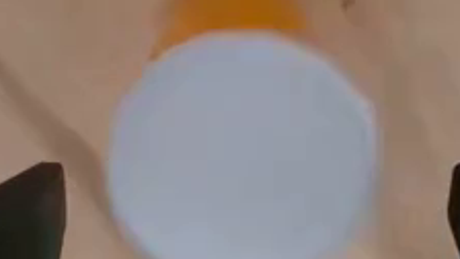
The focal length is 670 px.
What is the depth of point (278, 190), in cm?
10.7
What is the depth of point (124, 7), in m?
0.169
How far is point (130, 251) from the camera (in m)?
0.195
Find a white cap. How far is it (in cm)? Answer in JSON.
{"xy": [241, 161], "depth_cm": 10.5}
